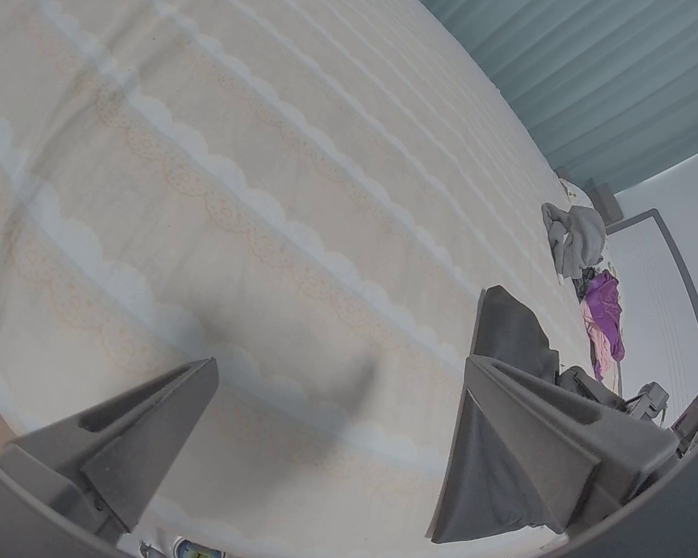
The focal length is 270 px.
Are the camera and the surface at (246, 6) separated by more than 4.8 inches? Return a boolean.
True
Let me know the depth of the surface at (417, 151). Give it in inches.
10.1 inches.
How far do you reckon the surface at (417, 151) is from the surface at (413, 434) (inches)?
9.9 inches.
How far are the surface at (440, 198) and the surface at (281, 14) from each other (inches)?
10.0 inches.
What's the range from the camera to the surface at (281, 14) (inches)?
7.4 inches.
